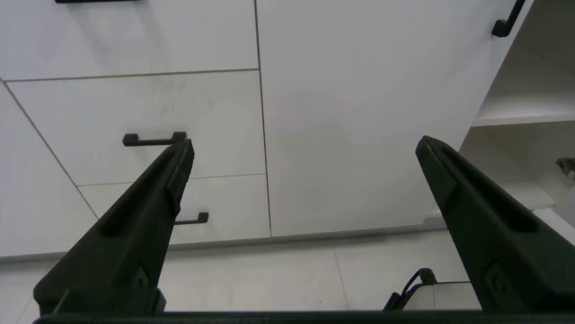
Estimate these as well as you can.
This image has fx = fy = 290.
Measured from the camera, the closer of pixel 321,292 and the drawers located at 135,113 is the drawers located at 135,113.
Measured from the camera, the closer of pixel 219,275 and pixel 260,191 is pixel 260,191.
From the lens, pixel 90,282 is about 0.07 m away.
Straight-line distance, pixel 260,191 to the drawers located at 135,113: 0.28 m.
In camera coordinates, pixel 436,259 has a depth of 0.79 m.
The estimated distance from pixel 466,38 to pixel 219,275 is 0.73 m.
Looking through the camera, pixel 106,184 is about 0.57 m away.
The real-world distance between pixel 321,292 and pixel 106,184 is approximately 0.55 m.
